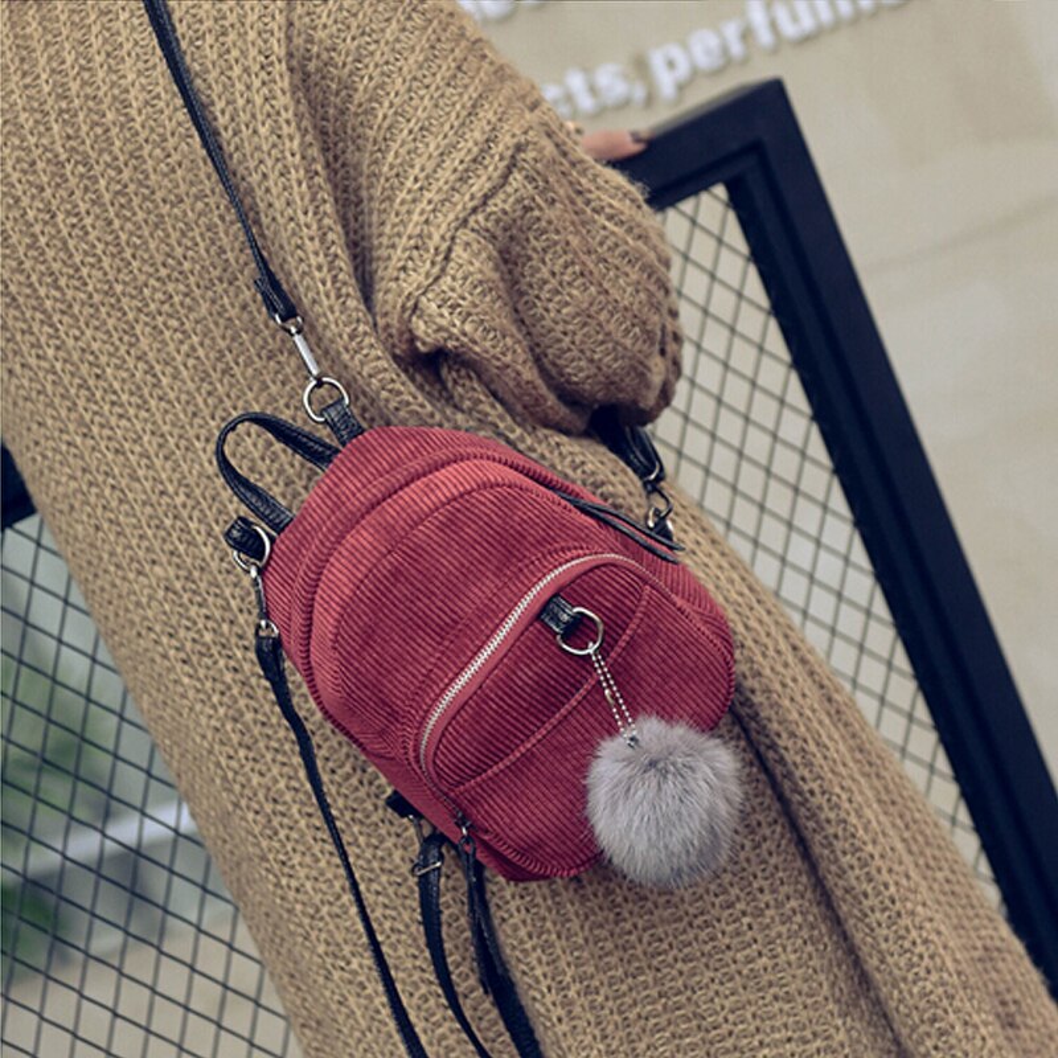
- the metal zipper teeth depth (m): 0.901
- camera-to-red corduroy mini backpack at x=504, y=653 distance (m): 0.899
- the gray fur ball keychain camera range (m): 0.902
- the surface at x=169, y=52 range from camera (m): 0.994
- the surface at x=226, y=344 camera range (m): 1.031
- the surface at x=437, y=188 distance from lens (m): 0.990
